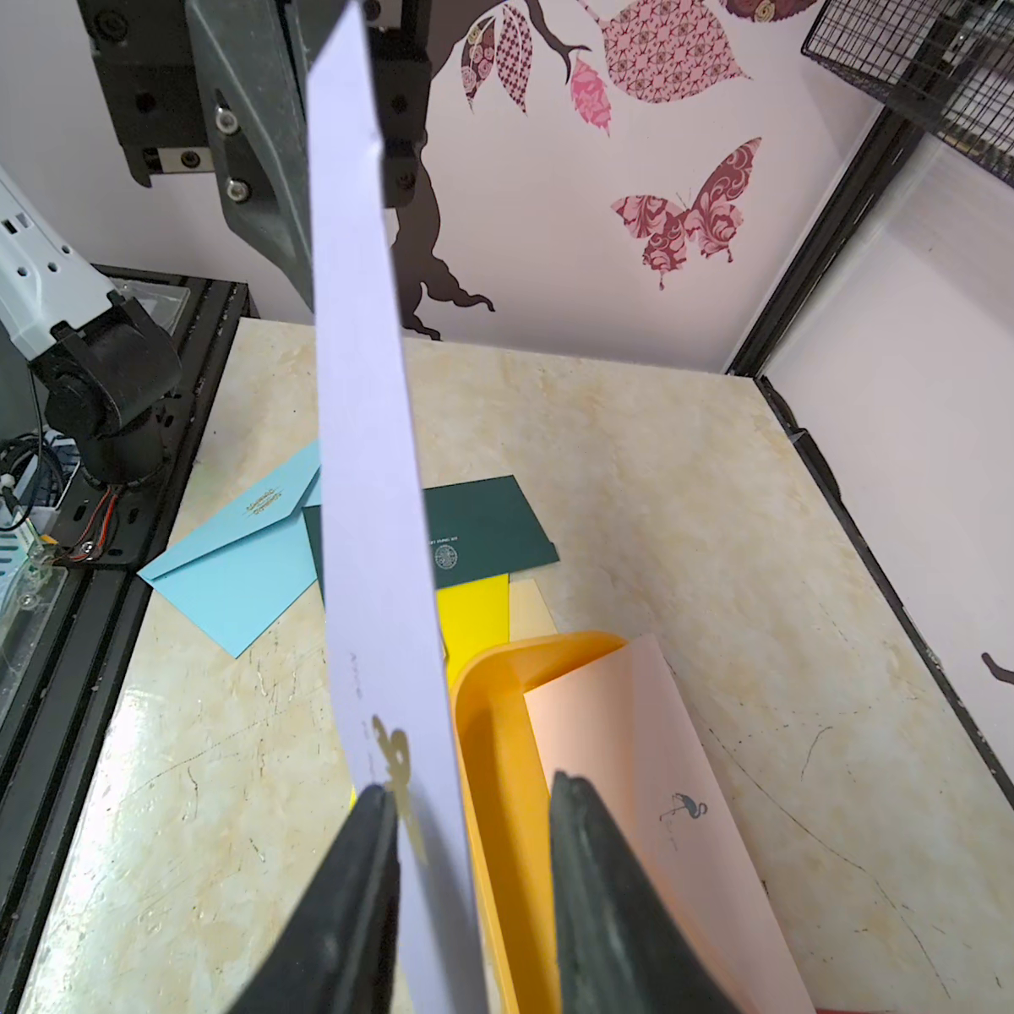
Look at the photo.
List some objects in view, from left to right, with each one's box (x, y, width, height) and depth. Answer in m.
- light blue envelope: [139, 441, 180, 216]; 0.471 m
- dark green envelope: [303, 476, 256, 118]; 0.550 m
- orange tray: [452, 631, 174, 383]; 0.403 m
- pink envelope: [526, 635, 288, 379]; 0.387 m

